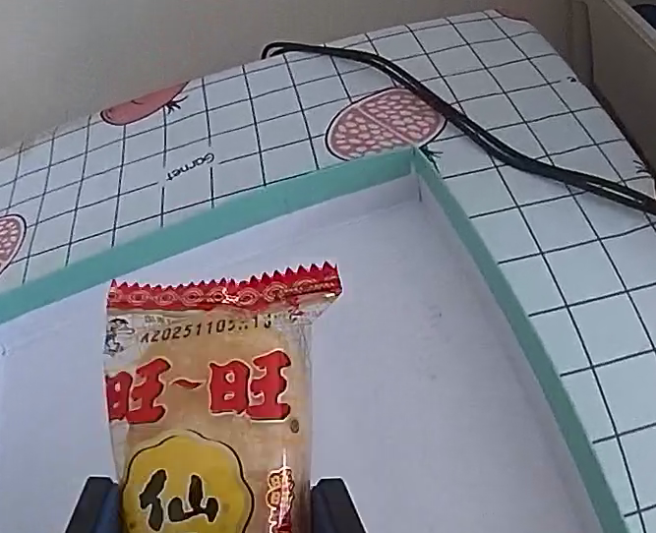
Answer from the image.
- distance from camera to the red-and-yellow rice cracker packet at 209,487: 101 millimetres
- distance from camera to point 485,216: 272 millimetres
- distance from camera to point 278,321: 123 millimetres
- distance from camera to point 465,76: 345 millimetres
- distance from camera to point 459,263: 250 millimetres
